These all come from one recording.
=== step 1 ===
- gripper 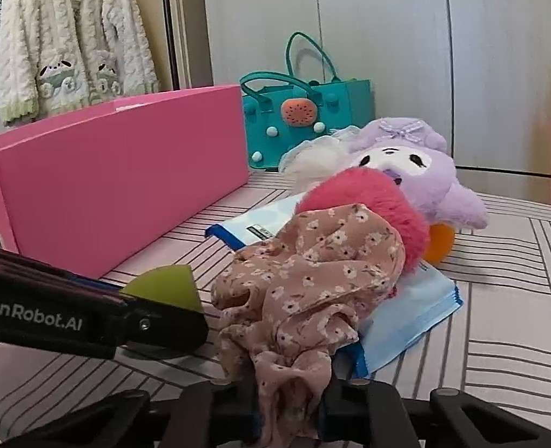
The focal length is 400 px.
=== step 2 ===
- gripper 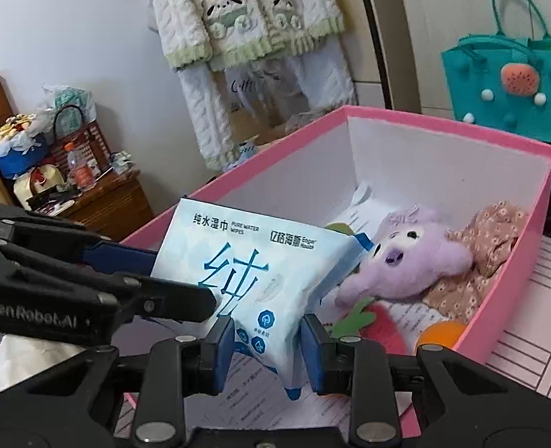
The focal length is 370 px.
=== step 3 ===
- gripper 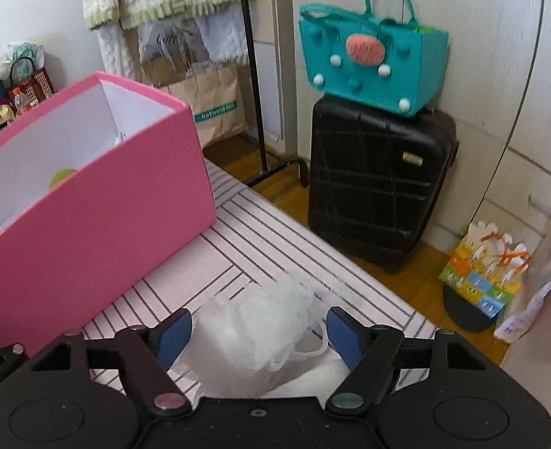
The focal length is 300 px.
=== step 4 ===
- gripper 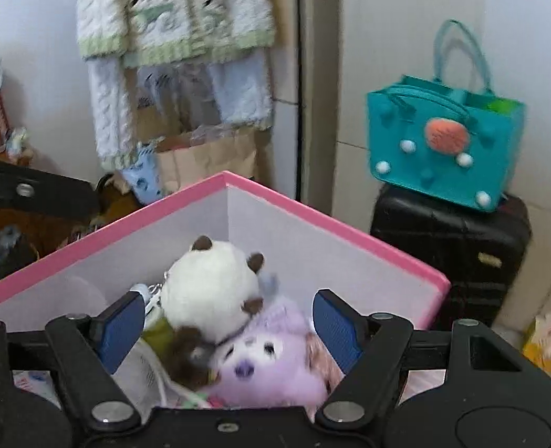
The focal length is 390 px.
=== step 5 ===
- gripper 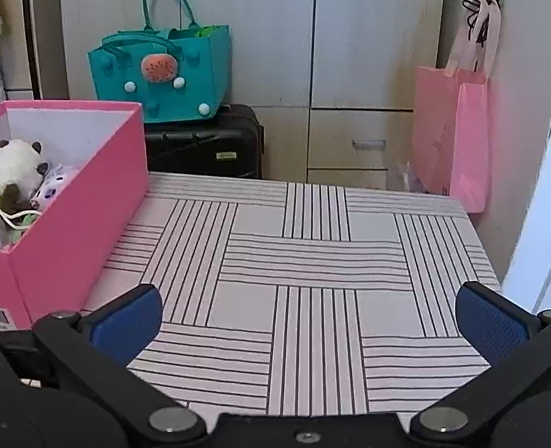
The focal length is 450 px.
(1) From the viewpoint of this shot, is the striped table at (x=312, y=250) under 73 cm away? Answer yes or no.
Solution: yes
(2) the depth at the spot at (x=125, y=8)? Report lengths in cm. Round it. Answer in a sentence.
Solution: It's 109 cm away.
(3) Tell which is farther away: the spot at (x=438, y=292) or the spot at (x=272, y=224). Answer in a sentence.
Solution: The spot at (x=272, y=224) is farther.
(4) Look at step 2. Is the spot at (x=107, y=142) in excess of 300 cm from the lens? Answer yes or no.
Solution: no
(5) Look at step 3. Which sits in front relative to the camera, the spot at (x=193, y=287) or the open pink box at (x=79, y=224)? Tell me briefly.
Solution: The open pink box at (x=79, y=224), I think.
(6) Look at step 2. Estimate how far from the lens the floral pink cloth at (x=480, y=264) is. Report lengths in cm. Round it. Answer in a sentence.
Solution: Its depth is about 23 cm.
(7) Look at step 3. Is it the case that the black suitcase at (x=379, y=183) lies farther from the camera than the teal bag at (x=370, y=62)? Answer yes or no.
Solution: yes
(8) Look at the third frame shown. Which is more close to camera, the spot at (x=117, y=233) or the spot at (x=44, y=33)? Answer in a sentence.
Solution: It's the spot at (x=117, y=233).
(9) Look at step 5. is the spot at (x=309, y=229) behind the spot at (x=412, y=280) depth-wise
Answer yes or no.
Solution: yes
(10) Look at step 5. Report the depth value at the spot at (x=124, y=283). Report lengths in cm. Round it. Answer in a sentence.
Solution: The spot at (x=124, y=283) sits about 41 cm away.
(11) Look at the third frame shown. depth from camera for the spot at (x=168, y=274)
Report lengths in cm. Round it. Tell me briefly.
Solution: Approximately 22 cm.
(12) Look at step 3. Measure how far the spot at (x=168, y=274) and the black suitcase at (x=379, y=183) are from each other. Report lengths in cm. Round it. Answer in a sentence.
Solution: My estimate is 63 cm.
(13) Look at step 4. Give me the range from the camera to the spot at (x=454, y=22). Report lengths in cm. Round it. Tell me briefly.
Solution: Close to 71 cm.
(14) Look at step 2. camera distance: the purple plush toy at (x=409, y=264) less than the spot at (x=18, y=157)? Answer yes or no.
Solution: yes
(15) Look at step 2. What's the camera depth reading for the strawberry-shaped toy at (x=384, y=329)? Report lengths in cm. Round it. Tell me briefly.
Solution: Around 22 cm.
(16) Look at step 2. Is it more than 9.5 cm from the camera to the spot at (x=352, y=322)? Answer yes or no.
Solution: yes
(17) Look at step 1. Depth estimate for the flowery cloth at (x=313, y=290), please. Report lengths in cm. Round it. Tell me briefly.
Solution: 13 cm, roughly.
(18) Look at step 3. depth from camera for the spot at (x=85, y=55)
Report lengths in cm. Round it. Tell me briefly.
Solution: 116 cm from the camera.
